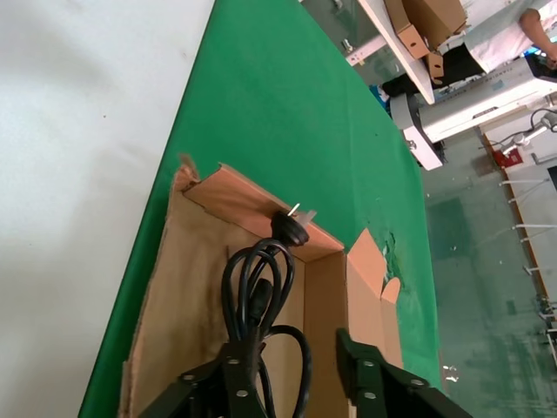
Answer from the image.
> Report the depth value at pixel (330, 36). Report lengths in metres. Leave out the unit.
2.600
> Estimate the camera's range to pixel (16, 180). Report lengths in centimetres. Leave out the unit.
20.3
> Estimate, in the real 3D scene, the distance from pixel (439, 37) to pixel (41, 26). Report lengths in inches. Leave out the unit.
47.1
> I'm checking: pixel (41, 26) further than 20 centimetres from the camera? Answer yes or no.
Yes
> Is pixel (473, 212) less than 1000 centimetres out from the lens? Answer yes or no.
Yes
